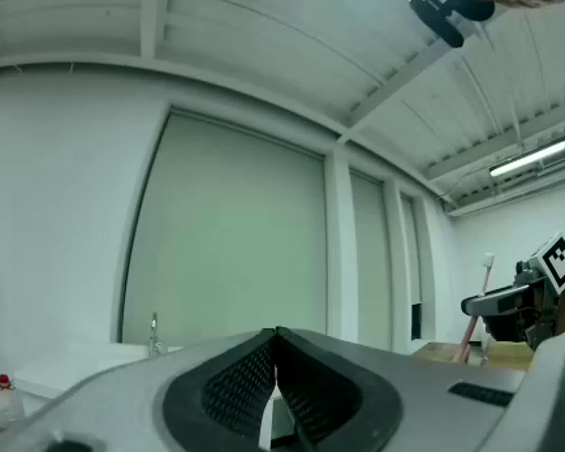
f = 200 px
In three-dimensional space, how far apart are the spot at pixel (142, 279) and the spot at pixel (180, 68)? Measure in centimeters. 156.2
Is the spot at pixel (142, 279) or the spot at pixel (440, 232) the nearer one? spot at pixel (142, 279)
Which has the lower depth value, the spot at pixel (240, 98) or the spot at pixel (180, 68)? spot at pixel (180, 68)
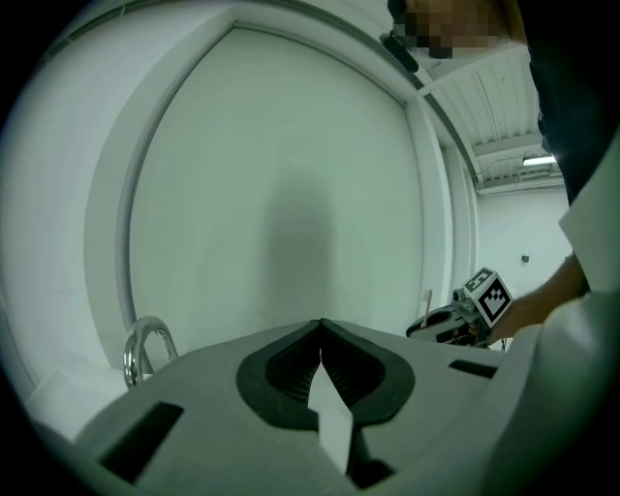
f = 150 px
In three-dimensional space, how far apart are the spot at pixel (200, 224) and the spot at pixel (412, 275)? Measure in centimeters. 116.3
Is the spot at pixel (412, 275) or the spot at pixel (184, 178) the nearer one? spot at pixel (184, 178)
Which has the lower depth value, the spot at pixel (410, 153) or the spot at pixel (358, 237)? spot at pixel (358, 237)
